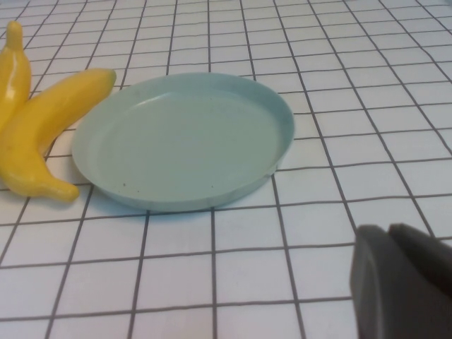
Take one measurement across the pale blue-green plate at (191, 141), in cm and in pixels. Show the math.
Actual span: about 17.9 cm
Opposite edges: (73, 142), (290, 142)
Span in pixels = 290 - 73 = 217 px
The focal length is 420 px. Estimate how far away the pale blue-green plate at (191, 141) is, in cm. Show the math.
Distance = focal length * actual span / span in pixels = 420 * 17.9 / 217 = 34.6 cm
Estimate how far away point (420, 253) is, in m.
0.09
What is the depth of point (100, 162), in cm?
35.1
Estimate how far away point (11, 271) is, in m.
0.27
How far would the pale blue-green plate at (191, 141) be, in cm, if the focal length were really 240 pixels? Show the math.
Distance = focal length * actual span / span in pixels = 240 * 17.9 / 217 = 19.8 cm
